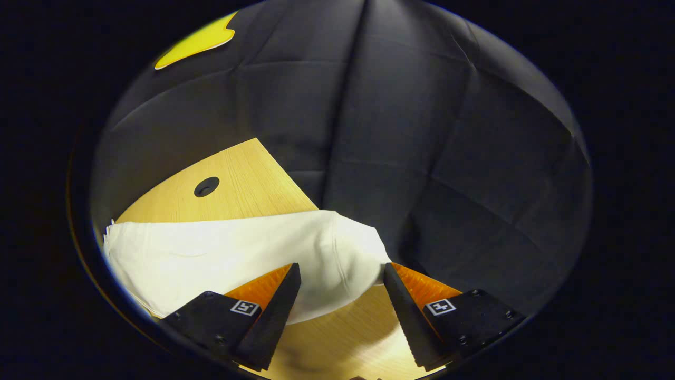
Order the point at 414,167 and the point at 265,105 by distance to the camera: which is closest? point at 265,105
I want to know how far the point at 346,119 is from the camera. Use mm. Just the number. 402
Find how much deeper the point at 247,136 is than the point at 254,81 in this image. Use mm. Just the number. 106
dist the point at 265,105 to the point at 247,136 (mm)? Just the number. 97
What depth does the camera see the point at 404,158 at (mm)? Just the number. 402
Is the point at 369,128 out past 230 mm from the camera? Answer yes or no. yes
